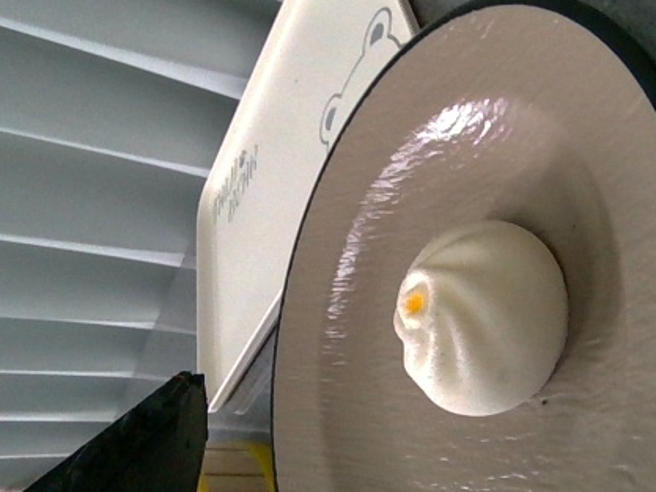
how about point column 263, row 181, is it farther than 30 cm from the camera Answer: yes
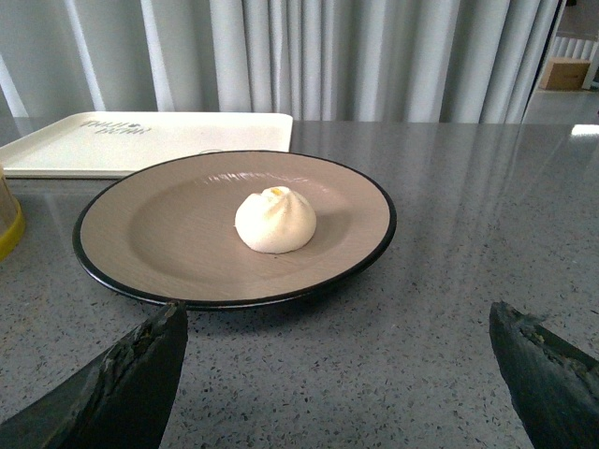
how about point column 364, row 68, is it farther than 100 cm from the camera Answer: no
